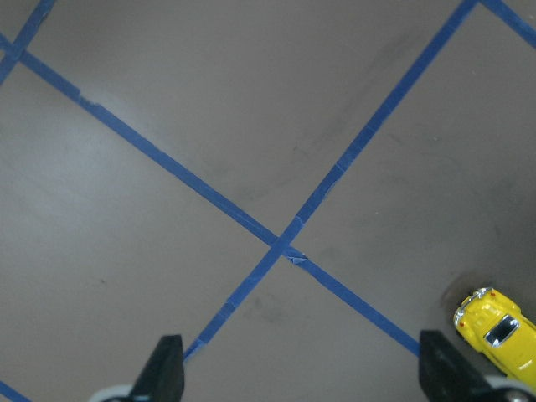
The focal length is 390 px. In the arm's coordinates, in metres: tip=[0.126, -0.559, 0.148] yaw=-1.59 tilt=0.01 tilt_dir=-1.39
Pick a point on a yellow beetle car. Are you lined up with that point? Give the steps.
Yellow beetle car: pixel (490, 322)
Spot straight below the gripper: (283, 257)
Gap right in the picture: about 0.154 m
Gap up in the picture: about -0.048 m
Picture right, in the arm's axes = (cos(yaw), sin(yaw)) = (cos(-1.59), sin(-1.59)) = (-0.019, -1.000)
Picture up, in the arm's axes = (-sin(yaw), cos(yaw)) = (1.000, -0.019)
Move = gap right * picture right + gap up * picture up = 0.154 * (-0.019, -1.000) + (-0.048) * (1.000, -0.019) = (-0.051, -0.153) m
New position = tip + move = (0.126, -0.559) + (-0.051, -0.153) = (0.075, -0.712) m
Length of the move = sqrt((-0.051)^2 + (-0.153)^2) = 0.161 m
Lined up (within 0.02 m)? 0.161 >= 0.02, so no
